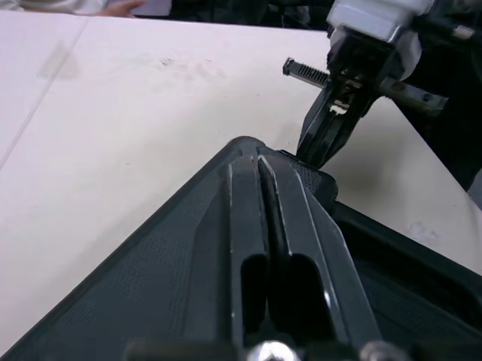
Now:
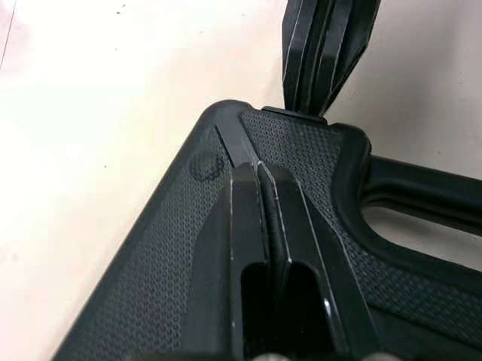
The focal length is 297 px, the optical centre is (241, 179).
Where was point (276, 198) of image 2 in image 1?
on the gripper
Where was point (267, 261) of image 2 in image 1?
on the gripper
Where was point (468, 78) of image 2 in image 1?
[418, 194]
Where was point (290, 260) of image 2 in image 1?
on the gripper
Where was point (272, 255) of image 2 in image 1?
on the gripper
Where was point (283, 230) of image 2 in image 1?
on the gripper
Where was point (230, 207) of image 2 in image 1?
on the gripper
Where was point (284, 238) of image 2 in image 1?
on the gripper
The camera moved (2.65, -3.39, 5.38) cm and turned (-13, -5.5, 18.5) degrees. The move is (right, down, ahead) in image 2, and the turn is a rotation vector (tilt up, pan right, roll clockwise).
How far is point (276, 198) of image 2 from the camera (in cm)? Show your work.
In image 1: it moves with the camera, so can't triangulate
Estimated depth ≈ 7.8 cm
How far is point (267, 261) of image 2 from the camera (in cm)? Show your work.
In image 1: it moves with the camera, so can't triangulate
Estimated depth ≈ 5.9 cm
